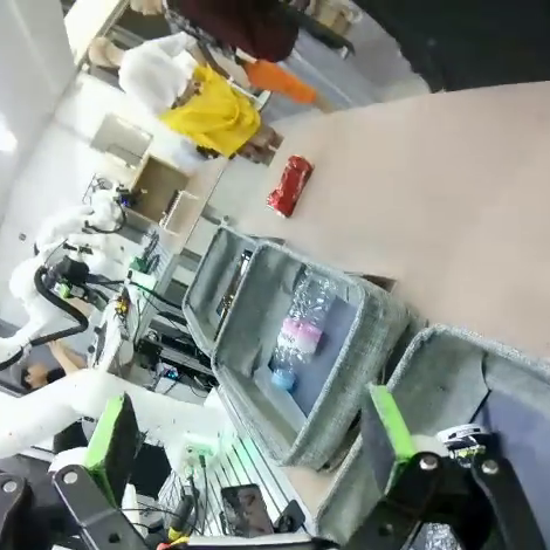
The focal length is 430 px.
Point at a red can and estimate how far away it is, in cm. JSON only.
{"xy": [289, 186], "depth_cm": 84.2}
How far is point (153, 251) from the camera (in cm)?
276.4
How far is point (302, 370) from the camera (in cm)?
59.4
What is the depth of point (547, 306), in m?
0.304
